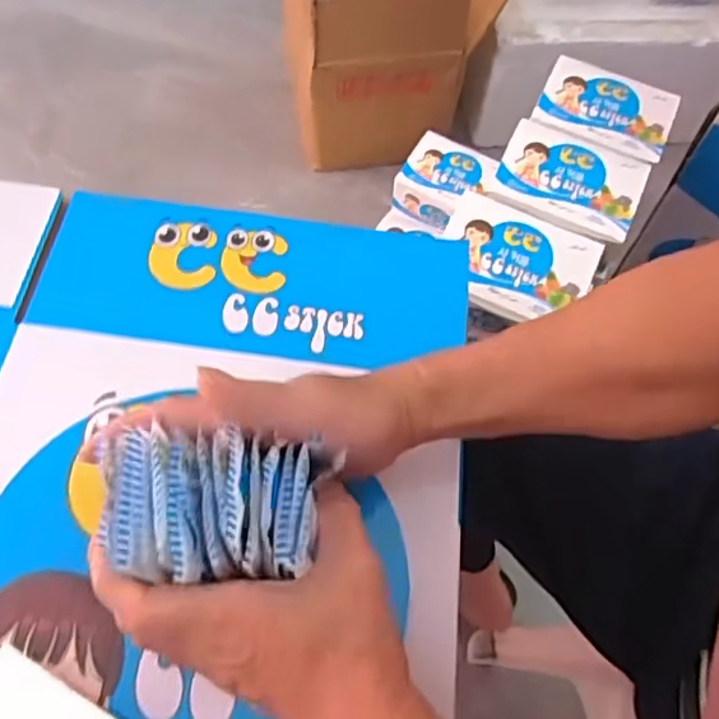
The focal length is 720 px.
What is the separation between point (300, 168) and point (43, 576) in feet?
3.13

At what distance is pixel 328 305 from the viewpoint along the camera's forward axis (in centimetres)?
50.2

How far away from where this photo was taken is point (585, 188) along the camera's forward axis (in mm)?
706

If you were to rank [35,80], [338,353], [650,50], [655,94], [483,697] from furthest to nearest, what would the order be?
[35,80]
[650,50]
[483,697]
[655,94]
[338,353]

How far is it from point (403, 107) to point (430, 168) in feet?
0.89

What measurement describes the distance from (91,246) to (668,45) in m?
1.03

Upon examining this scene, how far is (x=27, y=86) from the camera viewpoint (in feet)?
4.39

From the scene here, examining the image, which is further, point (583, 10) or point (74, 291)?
point (583, 10)

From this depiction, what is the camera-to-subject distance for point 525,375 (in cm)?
40.6

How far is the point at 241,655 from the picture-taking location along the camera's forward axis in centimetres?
34.5

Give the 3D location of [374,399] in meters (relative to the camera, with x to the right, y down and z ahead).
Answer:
(0.007, 0.016, 0.377)

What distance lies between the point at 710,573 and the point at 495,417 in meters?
0.23

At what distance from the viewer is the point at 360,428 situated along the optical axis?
1.200 feet

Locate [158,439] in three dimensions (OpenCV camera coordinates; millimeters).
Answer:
(-97, 34, 359)

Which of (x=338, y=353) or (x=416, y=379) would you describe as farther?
(x=338, y=353)

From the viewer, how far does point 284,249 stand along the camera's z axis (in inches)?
20.24

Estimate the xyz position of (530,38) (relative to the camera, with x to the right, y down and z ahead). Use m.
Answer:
(0.279, -0.529, 1.114)

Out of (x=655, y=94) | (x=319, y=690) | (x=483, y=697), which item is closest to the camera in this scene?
(x=319, y=690)

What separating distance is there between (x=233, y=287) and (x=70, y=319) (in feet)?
0.36

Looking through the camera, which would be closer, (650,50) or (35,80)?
(650,50)

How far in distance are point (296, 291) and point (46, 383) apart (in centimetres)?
17.1

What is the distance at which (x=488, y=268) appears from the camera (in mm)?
661

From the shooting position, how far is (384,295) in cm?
50.5
